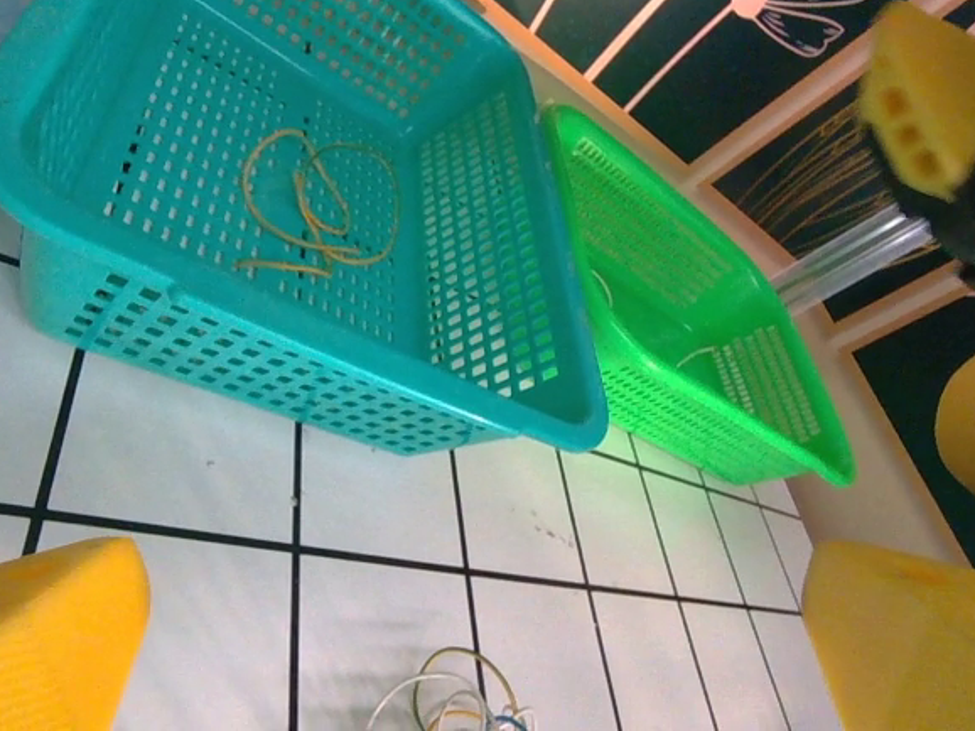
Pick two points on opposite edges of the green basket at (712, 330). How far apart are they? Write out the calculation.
Real size ~ 35.5 cm
Edge pixels: (572, 111), (757, 481)
Size in pixels = sqrt((757 - 572)**2 + (481 - 111)**2) = 414 px
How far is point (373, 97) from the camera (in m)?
0.497
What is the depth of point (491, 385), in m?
0.347
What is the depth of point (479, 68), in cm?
49.1
